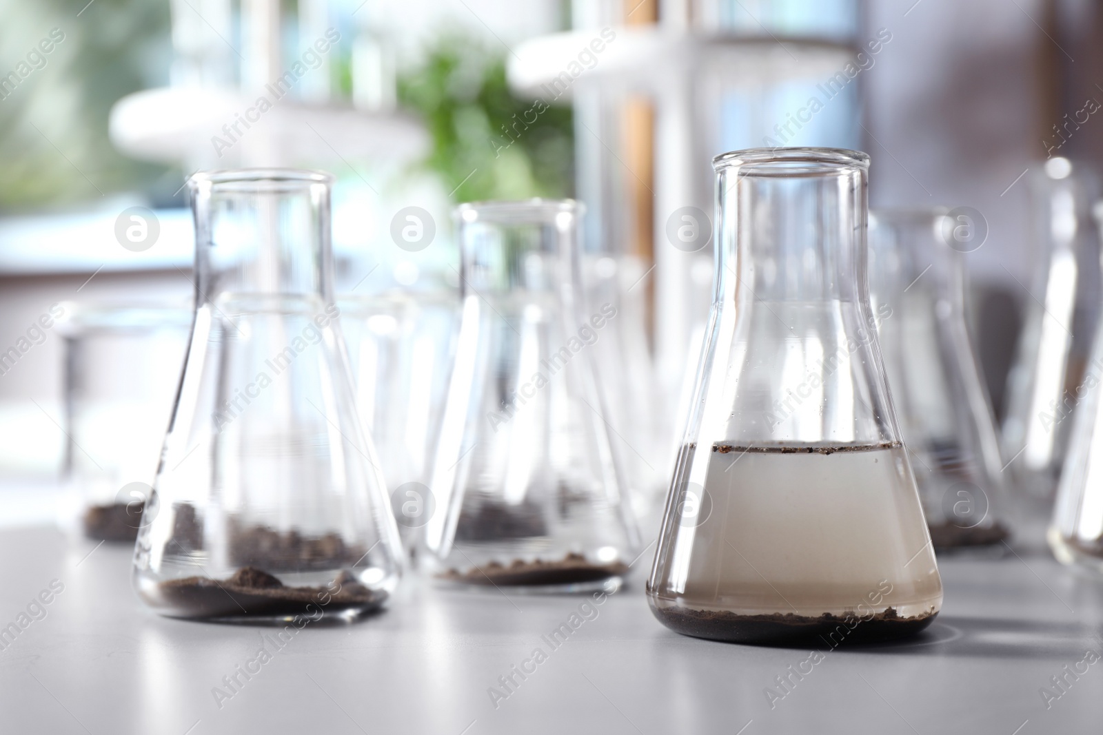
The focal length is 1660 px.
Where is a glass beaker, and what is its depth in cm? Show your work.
Position in the image: (793, 426)
Opposite edges: (793, 148), (793, 637)
Apparent size = 637 - 148 = 489 px
Real size ≈ 14.1 cm
Distance from the camera = focal length × real size / apparent size = 1660 × 14.1 / 489 = 47.9 cm
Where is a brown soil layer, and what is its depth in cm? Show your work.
Position in the image: (790, 627)
Opposite edges: (655, 616), (924, 627)
Apparent size = √((924 - 655)² + (627 - 616)²) = 269 px
Real size ≈ 7.6 cm
Distance from the camera = focal length × real size / apparent size = 1660 × 7.6 / 269 = 46.9 cm
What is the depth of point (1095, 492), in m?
0.577
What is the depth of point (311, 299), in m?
0.531
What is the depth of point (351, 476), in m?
0.526
